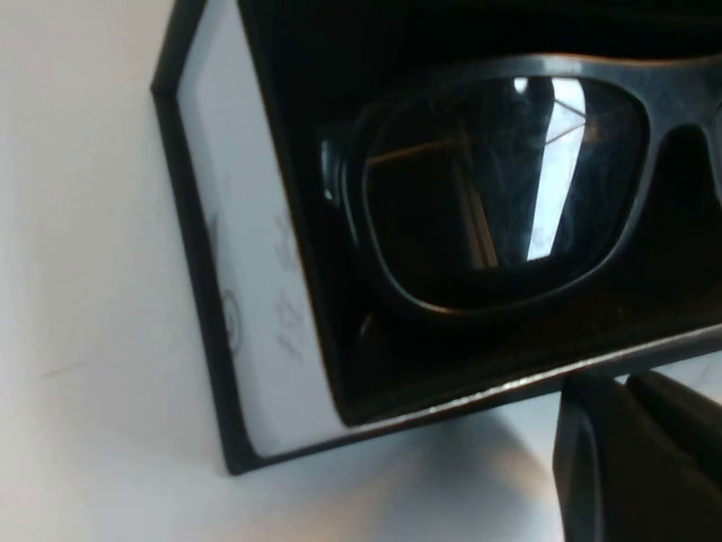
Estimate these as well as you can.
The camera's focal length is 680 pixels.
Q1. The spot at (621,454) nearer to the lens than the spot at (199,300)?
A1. yes

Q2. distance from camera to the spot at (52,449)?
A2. About 12.4 cm.

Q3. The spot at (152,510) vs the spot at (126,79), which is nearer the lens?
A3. The spot at (152,510) is nearer the lens.

